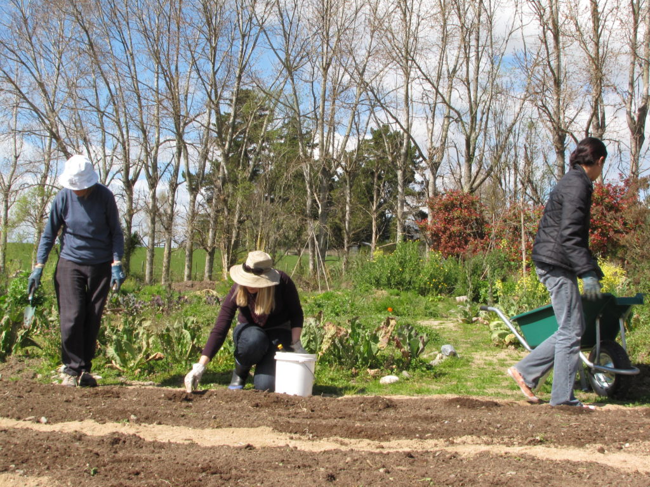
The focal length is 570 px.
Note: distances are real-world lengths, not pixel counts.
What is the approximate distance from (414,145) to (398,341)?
12.4 metres

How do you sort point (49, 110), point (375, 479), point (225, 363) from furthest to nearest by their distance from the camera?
point (49, 110) → point (225, 363) → point (375, 479)

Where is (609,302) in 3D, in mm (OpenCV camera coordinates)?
(1918, 401, 3836)

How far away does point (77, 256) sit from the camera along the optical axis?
4355 millimetres

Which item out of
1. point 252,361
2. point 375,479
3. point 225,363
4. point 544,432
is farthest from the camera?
point 225,363

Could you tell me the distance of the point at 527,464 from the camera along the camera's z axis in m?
2.51

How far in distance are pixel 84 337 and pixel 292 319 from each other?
1616mm

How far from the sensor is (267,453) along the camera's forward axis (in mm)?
2705

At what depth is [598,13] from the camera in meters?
14.1

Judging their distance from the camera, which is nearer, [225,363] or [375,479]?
[375,479]

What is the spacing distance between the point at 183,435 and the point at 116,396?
1.01 m

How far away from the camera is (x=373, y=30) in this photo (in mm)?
16219

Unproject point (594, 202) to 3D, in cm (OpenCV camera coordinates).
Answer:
(574, -87, 1209)

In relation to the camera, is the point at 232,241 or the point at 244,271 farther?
the point at 232,241

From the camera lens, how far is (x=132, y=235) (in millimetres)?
20828

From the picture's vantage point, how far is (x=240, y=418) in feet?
11.0

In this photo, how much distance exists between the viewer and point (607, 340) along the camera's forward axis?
3.95m

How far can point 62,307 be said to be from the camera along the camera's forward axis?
14.1 feet

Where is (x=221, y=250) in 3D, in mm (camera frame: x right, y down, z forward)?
(-2619, 184, 14336)

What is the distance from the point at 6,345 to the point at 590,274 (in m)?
4.84

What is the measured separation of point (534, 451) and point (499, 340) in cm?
380

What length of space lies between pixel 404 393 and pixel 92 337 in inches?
96.8

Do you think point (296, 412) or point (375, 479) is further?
point (296, 412)
